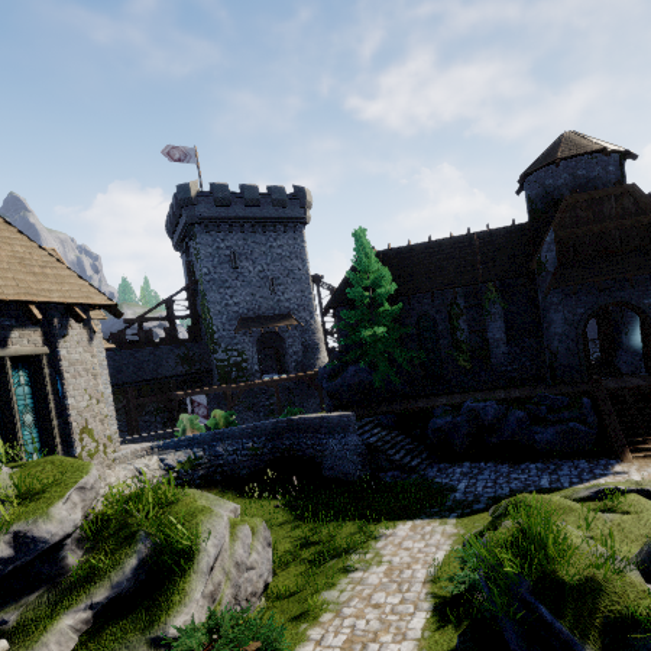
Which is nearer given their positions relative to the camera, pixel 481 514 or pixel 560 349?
pixel 481 514

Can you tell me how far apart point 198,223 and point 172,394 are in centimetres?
1454

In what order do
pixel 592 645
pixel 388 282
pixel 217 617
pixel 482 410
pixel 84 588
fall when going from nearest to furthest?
pixel 592 645
pixel 217 617
pixel 84 588
pixel 482 410
pixel 388 282

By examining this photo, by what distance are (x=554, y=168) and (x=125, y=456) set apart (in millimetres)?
25263

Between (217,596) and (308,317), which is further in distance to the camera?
(308,317)

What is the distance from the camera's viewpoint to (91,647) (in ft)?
23.4

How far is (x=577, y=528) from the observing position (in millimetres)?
9007

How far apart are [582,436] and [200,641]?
15.6 m

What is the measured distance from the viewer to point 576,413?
57.5 ft

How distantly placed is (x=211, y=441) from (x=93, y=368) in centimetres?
595

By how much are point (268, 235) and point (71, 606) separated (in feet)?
126

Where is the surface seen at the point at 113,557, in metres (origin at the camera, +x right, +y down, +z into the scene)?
(-3.63, 4.05, 8.24)

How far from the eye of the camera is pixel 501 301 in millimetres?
25156

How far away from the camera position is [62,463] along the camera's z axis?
9655 mm

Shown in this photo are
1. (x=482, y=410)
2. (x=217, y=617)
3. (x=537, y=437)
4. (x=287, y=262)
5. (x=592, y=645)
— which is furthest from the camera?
(x=287, y=262)

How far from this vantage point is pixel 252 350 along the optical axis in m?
42.0

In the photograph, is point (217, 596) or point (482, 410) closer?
point (217, 596)

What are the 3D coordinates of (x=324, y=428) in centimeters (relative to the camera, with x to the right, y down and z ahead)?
(5, 449, 1978)

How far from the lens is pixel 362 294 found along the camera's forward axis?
981 inches

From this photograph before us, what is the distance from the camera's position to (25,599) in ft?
25.2

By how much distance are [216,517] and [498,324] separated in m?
20.3

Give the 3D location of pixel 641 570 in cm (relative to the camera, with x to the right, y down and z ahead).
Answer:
(522, 405, 684)

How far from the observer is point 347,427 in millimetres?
19178
